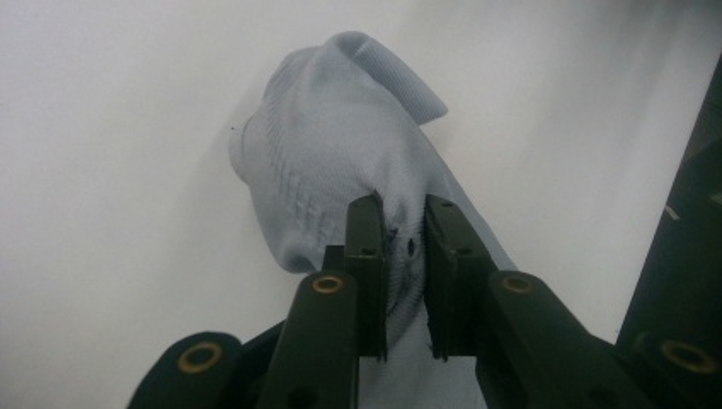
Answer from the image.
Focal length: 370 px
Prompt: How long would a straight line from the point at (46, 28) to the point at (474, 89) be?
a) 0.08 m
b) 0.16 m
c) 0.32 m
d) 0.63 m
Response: c)

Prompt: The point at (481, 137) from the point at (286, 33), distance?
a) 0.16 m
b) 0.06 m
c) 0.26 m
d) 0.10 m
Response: a)

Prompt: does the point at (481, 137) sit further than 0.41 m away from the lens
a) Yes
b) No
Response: b)

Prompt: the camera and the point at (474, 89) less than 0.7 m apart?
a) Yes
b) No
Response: a)

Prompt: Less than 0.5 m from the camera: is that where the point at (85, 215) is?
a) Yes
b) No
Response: a)

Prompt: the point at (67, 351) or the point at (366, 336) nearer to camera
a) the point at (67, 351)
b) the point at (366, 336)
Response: b)

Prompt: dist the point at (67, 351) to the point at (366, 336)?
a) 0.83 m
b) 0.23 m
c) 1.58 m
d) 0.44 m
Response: b)

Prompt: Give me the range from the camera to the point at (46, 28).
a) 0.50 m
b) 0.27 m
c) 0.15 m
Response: b)

